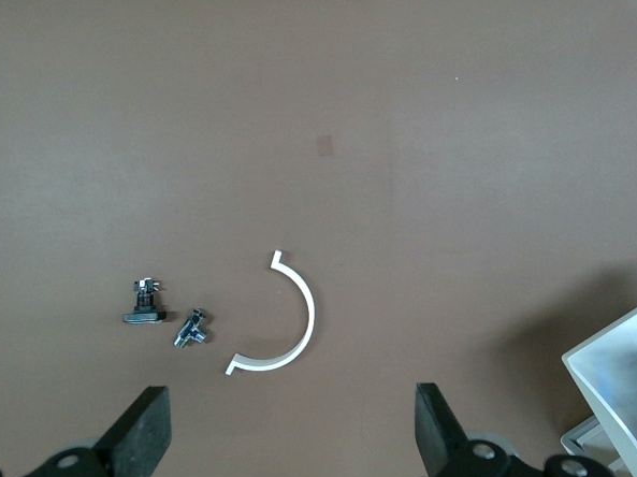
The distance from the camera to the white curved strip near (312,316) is 60.3 centimetres.
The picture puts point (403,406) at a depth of 62.3 centimetres.
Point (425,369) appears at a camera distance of 61.9 centimetres.
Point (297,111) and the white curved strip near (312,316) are 29.6 centimetres apart.
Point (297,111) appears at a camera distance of 59.8 centimetres.
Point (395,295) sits 61.3 centimetres from the camera.
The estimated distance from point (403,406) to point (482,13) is 58.6 centimetres.
